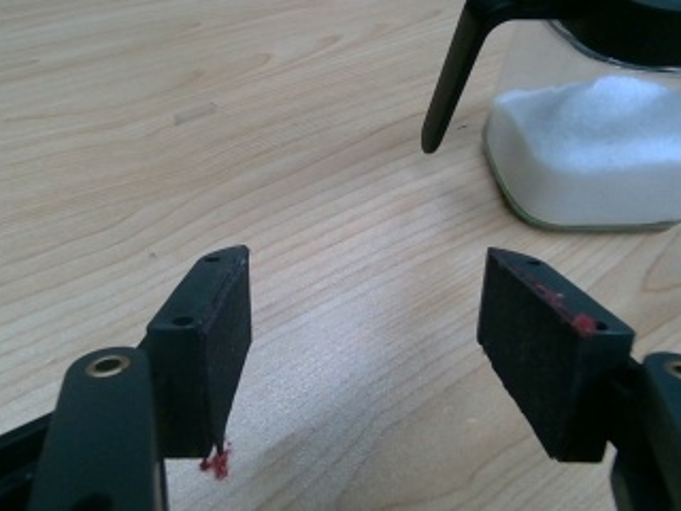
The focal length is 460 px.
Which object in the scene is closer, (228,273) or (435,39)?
(228,273)

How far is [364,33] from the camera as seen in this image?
0.965 ft

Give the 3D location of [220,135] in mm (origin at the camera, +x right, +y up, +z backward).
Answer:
(-56, 56, -213)

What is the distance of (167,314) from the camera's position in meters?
0.072

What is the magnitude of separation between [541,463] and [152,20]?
1.054ft

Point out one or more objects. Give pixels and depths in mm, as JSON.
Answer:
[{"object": "jar", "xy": [616, 150], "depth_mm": 157}]

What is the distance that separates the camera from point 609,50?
131 millimetres

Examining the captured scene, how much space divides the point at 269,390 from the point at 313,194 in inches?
3.38

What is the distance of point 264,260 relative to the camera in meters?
0.165

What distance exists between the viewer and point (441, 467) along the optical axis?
121 millimetres

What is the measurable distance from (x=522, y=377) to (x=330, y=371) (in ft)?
0.213

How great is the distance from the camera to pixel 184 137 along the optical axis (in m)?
0.211

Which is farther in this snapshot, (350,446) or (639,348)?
(639,348)

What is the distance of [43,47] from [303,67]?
155 mm

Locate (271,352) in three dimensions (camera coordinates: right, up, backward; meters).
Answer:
(-0.021, -0.030, -0.140)

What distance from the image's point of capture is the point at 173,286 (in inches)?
6.10

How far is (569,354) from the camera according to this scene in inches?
2.78

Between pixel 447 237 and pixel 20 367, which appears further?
pixel 447 237
